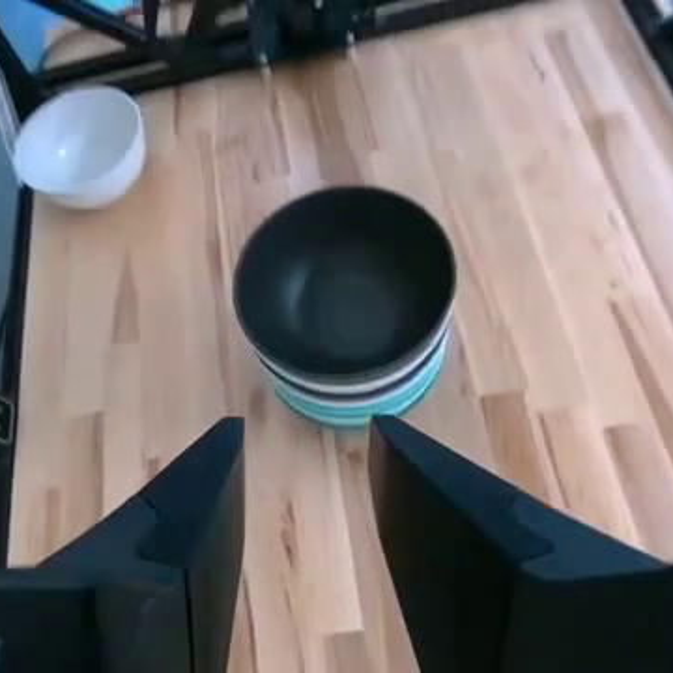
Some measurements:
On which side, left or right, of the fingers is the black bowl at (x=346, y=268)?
right
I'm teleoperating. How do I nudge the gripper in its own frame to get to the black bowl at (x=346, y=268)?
right: 6.0 cm, down: 6.1 cm, forward: 37.3 cm
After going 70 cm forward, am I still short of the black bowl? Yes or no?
no
